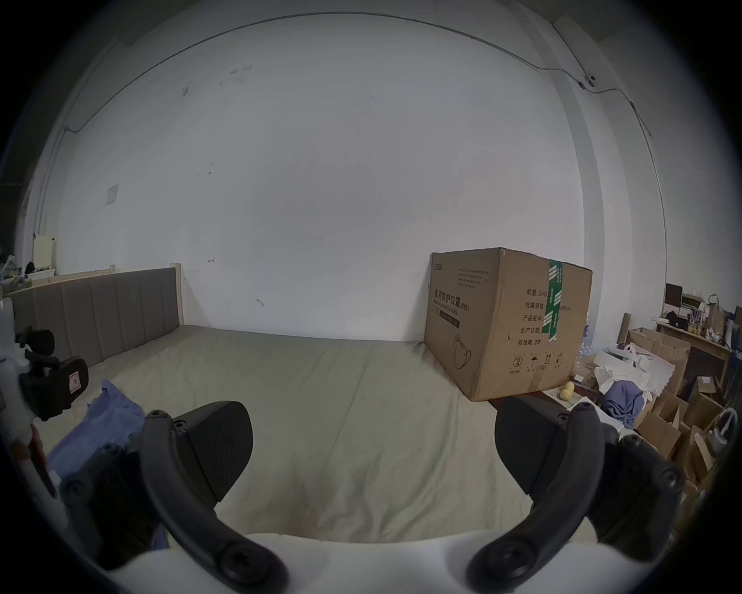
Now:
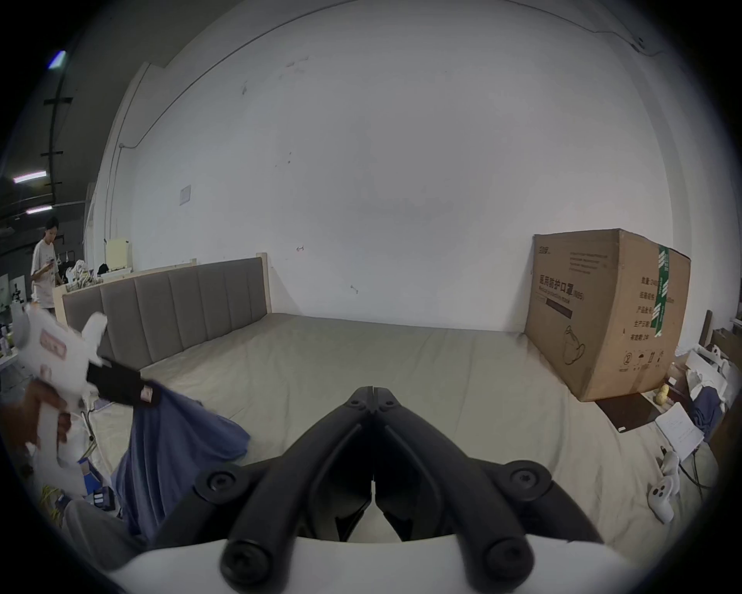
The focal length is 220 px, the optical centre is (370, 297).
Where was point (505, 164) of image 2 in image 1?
[409, 187]
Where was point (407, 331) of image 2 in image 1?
[308, 342]
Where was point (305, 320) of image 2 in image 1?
[214, 332]
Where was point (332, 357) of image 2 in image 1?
[235, 367]
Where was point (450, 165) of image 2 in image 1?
[356, 187]
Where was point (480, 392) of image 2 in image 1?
[368, 395]
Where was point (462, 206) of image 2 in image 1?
[364, 226]
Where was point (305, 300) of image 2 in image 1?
[214, 312]
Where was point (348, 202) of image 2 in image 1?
[258, 217]
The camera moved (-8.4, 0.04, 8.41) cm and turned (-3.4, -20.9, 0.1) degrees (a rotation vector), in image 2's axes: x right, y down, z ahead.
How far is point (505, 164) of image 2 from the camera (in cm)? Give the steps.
Match in image 1: (409, 187)
Lens distortion: too large to triangulate
Estimated depth ≈ 82.4 cm
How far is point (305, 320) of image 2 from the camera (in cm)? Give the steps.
Match in image 1: (214, 332)
Lens distortion: too large to triangulate
Estimated depth ≈ 118.5 cm
